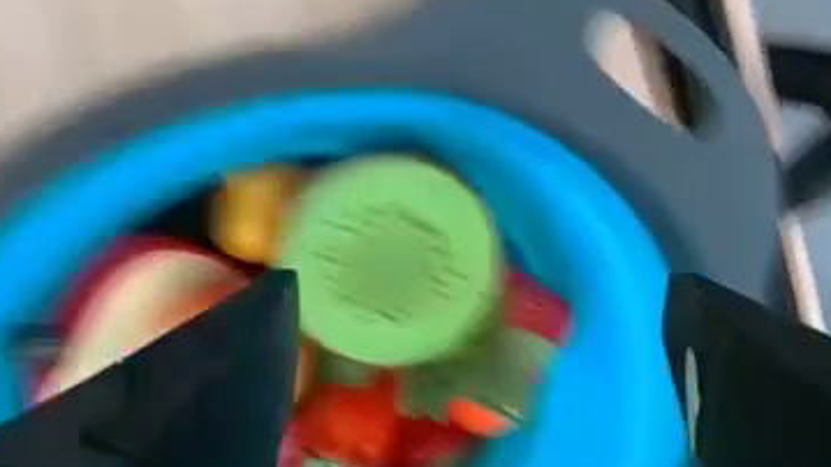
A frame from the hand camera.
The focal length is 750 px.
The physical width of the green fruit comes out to 5 centimeters.
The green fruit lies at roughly 16 centimeters from the camera.
